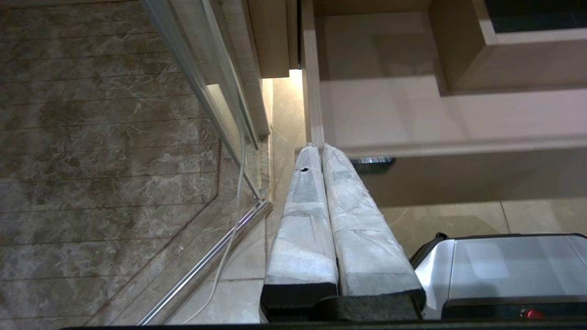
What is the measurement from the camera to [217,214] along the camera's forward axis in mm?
694

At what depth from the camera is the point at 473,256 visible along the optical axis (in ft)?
1.495

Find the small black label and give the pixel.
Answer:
(373, 161)

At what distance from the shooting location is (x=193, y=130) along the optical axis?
30.72 inches

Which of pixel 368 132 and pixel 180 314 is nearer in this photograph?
pixel 368 132

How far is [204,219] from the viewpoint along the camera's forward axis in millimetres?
694

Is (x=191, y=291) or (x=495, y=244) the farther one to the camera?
(x=191, y=291)

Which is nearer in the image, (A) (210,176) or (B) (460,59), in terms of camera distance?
(B) (460,59)

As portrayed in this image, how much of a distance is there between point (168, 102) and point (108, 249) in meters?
0.392

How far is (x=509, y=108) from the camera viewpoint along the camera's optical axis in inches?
20.27

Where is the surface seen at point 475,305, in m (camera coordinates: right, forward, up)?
(0.274, 0.435, -0.193)

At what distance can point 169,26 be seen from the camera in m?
0.229

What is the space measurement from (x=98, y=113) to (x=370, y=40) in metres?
0.708

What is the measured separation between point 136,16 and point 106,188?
0.537 m

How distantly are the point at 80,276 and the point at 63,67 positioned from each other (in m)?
0.595

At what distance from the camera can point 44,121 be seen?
796mm

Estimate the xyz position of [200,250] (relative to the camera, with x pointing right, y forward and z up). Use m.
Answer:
(-0.193, 0.660, -0.170)

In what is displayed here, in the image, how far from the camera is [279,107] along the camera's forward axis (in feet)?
2.711
